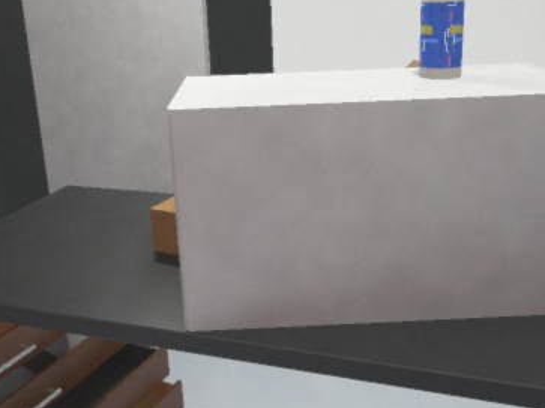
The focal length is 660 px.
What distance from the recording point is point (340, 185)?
808mm

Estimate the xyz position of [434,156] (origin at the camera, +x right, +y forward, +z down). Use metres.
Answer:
(0.196, 0.799, -0.057)

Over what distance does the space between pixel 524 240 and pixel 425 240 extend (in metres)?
0.126

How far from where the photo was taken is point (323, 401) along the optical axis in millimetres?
2078

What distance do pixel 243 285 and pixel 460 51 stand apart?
16.88 inches

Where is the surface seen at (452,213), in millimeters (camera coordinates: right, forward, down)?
(224, 825, 12)

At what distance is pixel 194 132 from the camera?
0.781m

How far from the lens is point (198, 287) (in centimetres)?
84.8

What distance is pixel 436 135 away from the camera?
0.791m

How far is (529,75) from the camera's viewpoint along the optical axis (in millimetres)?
902

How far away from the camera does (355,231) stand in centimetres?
82.9

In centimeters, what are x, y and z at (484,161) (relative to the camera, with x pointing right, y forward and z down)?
(25.7, 80.3, -5.2)

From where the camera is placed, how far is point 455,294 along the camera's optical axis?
86.2cm

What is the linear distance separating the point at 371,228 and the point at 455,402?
4.639 feet

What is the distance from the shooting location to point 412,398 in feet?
6.808
